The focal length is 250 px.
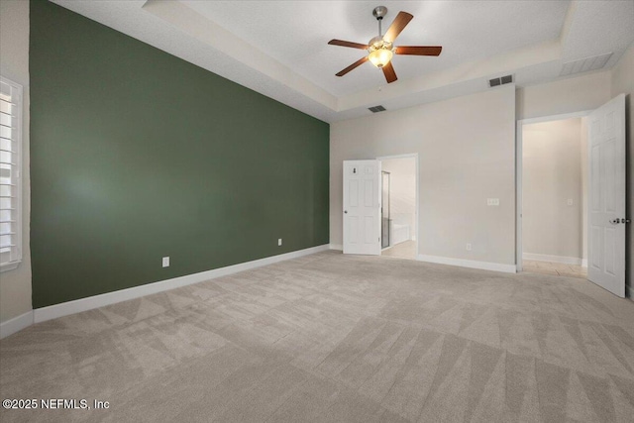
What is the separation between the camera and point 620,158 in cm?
314

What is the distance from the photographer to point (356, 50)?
3.78m

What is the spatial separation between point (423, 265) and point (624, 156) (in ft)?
9.59

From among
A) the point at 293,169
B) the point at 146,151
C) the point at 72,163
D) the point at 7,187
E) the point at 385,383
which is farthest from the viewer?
the point at 293,169

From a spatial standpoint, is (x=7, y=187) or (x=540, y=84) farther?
(x=540, y=84)

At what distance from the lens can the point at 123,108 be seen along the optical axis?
297 centimetres

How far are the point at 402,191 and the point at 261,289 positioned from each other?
644cm

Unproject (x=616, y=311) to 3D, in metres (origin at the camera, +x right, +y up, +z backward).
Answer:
(3.12, -1.04, -2.65)

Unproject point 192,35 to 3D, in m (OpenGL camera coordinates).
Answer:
(-1.49, 2.11, -3.04)

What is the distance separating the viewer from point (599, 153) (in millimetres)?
3521

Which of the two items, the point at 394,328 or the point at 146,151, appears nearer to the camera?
the point at 394,328

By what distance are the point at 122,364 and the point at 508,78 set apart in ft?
19.3

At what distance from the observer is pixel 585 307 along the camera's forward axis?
275 centimetres

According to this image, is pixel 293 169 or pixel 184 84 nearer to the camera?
pixel 184 84

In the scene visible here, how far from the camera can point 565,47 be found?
323 cm

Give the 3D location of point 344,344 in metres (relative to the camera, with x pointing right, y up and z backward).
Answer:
(0.22, -1.05, -2.01)

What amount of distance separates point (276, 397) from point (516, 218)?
4.68 m

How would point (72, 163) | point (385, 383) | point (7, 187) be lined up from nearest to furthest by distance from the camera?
point (385, 383) → point (7, 187) → point (72, 163)

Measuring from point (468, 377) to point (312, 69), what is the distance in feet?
14.9

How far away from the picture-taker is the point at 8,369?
1.71m

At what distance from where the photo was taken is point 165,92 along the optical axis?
3.35 meters

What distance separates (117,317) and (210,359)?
140cm

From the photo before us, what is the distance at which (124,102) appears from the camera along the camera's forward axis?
298cm
